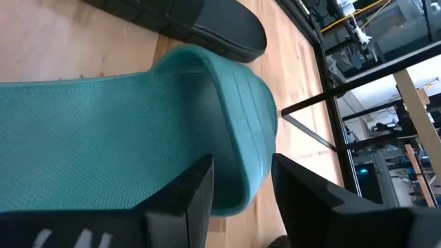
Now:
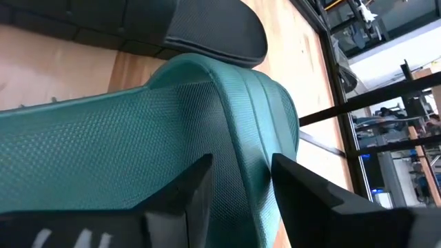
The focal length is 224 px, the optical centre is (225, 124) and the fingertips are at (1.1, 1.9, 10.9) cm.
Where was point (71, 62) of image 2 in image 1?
[132, 37]
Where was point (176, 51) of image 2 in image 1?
[200, 37]
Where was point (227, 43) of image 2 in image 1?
[236, 36]
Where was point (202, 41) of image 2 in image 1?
[219, 31]
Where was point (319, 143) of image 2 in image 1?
[310, 132]
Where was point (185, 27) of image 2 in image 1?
[208, 18]
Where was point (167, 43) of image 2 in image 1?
[194, 30]
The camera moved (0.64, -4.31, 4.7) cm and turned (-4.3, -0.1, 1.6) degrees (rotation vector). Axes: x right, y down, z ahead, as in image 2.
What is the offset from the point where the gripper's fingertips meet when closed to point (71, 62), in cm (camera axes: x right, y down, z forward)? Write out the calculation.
Same point in image 1: (132, 37)
Lens distortion: small
Without the rotation = (132, 37) rotated by (4.3, 0.1, -1.6) degrees = (127, 20)
Disparity in x = 127 − 71 = 56 px
Pixels from centre = 127 − 225 = -98 px
Depth = (focal length × move right − pixels from centre × move ahead) ÷ disparity = (224 × 0.64 − (-98) × 4.7) ÷ 56 = (143.36 − (-460.6)) ÷ 56 = 603.96 ÷ 56 = 10.8 cm
Right of the camera = (x − centre x) × depth ÷ focal length = (71 − 225) × 10.8 ÷ 224 = -7.4 cm
Down from the camera = (y − centre y) × depth ÷ focal length = (62 − 124) × 10.8 ÷ 224 = -3.0 cm
Offset = (right, down, depth) − fingertips = (-7.4, -3.0, 10.8) − (1.1, 1.9, 10.9) = (-8.5, -4.9, -0.1) cm
Is that point where the fingertips would close? no
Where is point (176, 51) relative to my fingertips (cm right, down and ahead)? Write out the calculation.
Same point in image 1: (200, 37)
Lens distortion: small
Without the rotation = (200, 37) rotated by (4.3, 0.1, -1.6) degrees = (197, 18)
Disparity in y = 18 − 51 = -33 px
Pixels from centre = 18 − 124 = -106 px
Depth = (focal length × move down − pixels from centre × move ahead) ÷ disparity = (224 × (-4.31) − (-106) × 4.7) ÷ (-33) = (-965.44 − (-498.2)) ÷ (-33) = -467.24 ÷ (-33) = 14.2 cm
Right of the camera = (x − centre x) × depth ÷ focal length = (176 − 225) × 14.2 ÷ 224 = -3.1 cm
Down from the camera = (y − centre y) × depth ÷ focal length = (51 − 124) × 14.2 ÷ 224 = -4.6 cm
Offset = (right, down, depth) − fingertips = (-3.1, -4.6, 14.2) − (1.1, 1.9, 10.9) = (-4.2, -6.5, 3.3) cm
Is that point where the fingertips would close? no
